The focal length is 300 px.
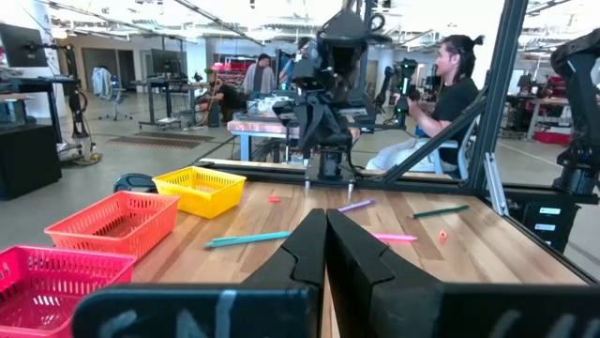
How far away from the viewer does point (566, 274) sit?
436 mm

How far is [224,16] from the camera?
4255mm

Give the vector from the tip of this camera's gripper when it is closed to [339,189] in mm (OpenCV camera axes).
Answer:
(82, 23, 634)

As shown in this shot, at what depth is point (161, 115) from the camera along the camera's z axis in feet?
16.834

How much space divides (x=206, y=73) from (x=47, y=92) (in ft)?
6.468

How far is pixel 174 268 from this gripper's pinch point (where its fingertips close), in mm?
372

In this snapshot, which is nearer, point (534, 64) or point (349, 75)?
point (349, 75)

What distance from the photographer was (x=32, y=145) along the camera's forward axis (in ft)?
8.929

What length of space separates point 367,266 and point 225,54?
16.410 ft

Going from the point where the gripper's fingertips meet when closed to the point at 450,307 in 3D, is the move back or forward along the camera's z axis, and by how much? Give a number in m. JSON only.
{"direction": "back", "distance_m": 0.074}

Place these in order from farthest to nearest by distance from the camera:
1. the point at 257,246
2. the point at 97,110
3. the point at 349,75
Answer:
the point at 97,110 → the point at 349,75 → the point at 257,246

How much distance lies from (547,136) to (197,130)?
5369 millimetres

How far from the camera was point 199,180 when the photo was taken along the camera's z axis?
0.682 metres

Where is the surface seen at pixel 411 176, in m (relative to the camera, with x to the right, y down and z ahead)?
(0.286, 0.014, 0.795)

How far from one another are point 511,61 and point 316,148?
1.515 feet

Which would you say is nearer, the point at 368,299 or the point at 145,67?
the point at 368,299

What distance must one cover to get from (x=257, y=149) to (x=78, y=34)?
424.1 centimetres

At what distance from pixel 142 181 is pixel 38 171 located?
3.015m

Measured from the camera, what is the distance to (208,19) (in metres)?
4.331

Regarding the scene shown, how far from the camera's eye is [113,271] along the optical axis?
13.40 inches

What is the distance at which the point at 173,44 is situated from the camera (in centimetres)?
448.3

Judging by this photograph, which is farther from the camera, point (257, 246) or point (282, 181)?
point (282, 181)

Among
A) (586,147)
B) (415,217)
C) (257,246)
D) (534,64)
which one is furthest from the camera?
(534,64)

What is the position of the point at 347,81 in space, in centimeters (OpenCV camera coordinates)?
(7.8, -15.6, 52.3)

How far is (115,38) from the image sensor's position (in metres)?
4.438

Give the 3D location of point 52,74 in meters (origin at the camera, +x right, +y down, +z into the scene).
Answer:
(-2.956, -1.151, 3.566)

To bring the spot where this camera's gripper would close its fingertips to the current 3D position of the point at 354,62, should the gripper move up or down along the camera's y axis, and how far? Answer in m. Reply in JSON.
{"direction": "up", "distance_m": 0.198}
